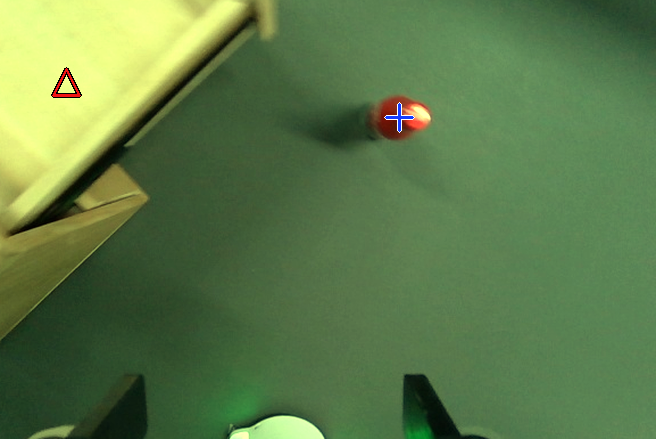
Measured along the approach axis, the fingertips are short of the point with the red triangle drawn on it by 8.5 inches.
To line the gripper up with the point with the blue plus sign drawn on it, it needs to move 4.4 inches right.
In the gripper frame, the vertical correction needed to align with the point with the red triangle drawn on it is 5.8 inches up.
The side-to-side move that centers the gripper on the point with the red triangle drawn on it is 7.0 inches left.
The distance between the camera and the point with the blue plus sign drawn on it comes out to 17.7 inches.
